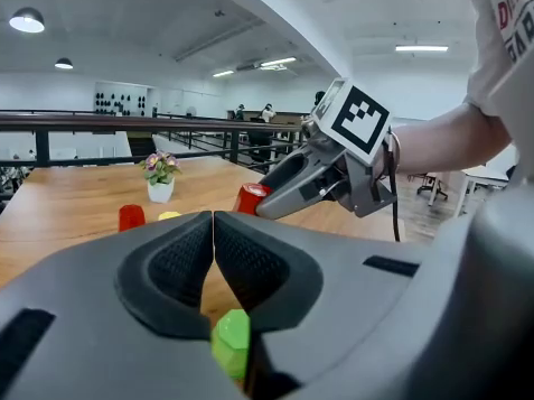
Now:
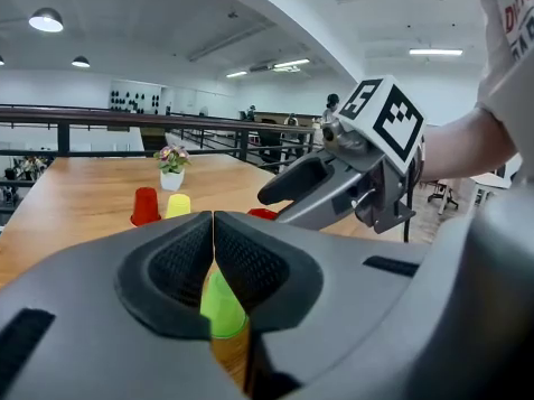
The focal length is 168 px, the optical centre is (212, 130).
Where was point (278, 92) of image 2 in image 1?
[266, 91]
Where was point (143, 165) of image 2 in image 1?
[130, 173]
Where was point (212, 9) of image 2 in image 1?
[198, 8]
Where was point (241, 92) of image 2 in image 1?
[228, 91]
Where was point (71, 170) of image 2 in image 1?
[50, 183]
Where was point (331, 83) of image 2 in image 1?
[319, 81]
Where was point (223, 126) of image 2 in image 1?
[212, 126]
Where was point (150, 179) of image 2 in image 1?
[137, 190]
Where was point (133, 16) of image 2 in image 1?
[118, 15]
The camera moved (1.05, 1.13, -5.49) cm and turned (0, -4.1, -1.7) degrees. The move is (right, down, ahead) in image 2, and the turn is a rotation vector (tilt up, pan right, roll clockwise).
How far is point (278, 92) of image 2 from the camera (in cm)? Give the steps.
In image 1: (266, 91)
Lens distortion: small
Without the rotation = (266, 91) rotated by (0, 4.1, 1.7) degrees = (281, 92)
Shift in x = 281 − 278 = 3 px, too small to triangulate
Depth ≈ 516.6 cm
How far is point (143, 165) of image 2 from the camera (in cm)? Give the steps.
In image 1: (130, 173)
Lens distortion: too large to triangulate
Depth ≈ 74.2 cm
